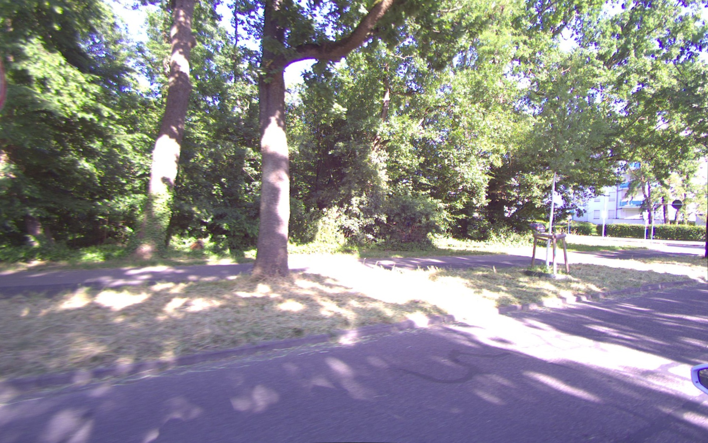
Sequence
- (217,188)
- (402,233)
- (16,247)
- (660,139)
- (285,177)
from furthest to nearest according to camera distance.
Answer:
(660,139), (402,233), (217,188), (16,247), (285,177)

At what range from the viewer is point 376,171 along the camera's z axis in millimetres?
17112

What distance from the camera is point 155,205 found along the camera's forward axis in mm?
10722

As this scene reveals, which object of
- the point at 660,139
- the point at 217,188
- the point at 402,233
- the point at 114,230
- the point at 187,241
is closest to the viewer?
the point at 187,241

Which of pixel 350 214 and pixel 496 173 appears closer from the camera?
pixel 350 214

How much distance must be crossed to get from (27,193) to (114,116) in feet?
9.85

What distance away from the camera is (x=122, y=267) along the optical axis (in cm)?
794

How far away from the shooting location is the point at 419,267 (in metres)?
9.10

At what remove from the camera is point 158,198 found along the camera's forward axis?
1082cm

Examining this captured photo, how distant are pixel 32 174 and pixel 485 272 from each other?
40.8 ft

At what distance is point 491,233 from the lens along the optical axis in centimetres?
2050

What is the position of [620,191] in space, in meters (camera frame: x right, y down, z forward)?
(41.42, -4.86, 56.97)

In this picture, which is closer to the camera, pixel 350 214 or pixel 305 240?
pixel 305 240

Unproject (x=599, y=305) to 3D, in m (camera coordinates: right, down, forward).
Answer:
(4.56, 1.46, 6.82)

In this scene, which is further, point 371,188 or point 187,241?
point 371,188

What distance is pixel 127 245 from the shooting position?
416 inches

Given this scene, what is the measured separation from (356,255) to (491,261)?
4.34m

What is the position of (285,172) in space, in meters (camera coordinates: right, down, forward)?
(-1.57, -1.09, 7.97)

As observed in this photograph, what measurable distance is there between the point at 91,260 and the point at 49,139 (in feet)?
14.6

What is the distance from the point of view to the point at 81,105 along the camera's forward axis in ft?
28.3

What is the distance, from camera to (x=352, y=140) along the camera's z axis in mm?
15806

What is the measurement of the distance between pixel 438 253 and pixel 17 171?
480 inches

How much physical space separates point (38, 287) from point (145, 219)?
197 inches
